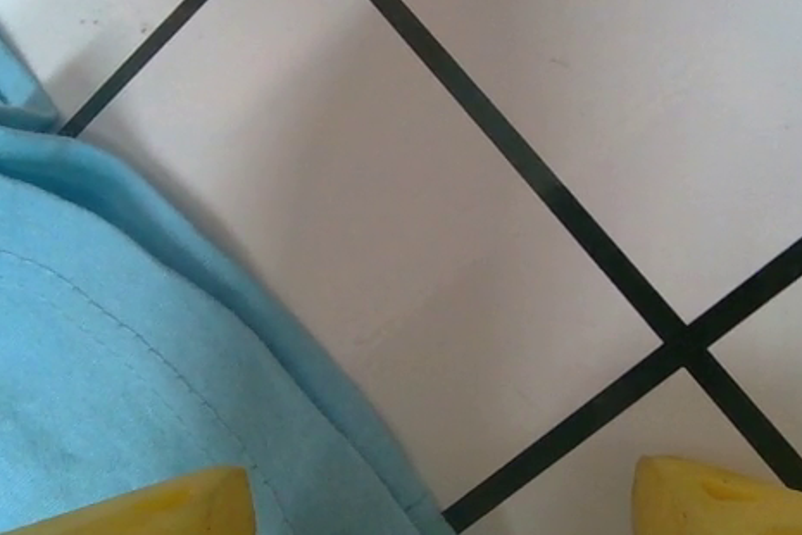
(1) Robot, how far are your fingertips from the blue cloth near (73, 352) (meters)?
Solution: 0.076 m in a straight line.
